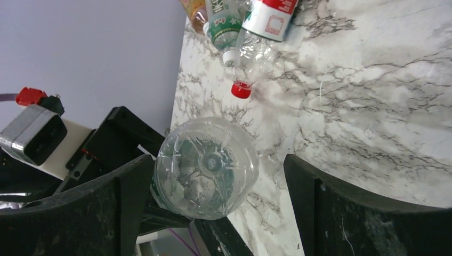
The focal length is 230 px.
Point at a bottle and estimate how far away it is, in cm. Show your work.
Position in the image: (206, 173)
Edge pixels: (190, 218), (223, 119)
Apparent size = √((223 - 190)² + (218 - 119)²) = 104 px
Actual size ≈ 7.1 cm
Depth = focal length · actual size / apparent size = 230 · 7.1 / 104 = 15.7 cm
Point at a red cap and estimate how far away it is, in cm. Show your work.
Position in the image: (240, 90)
Edge pixels: (231, 87), (250, 93)
Apparent size = √((250 - 231)² + (93 - 87)²) = 20 px
Actual size ≈ 3.2 cm
Depth = focal length · actual size / apparent size = 230 · 3.2 / 20 = 36.8 cm
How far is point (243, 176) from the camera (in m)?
0.148
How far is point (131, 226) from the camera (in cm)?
11.5
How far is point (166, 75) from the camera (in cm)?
76.5
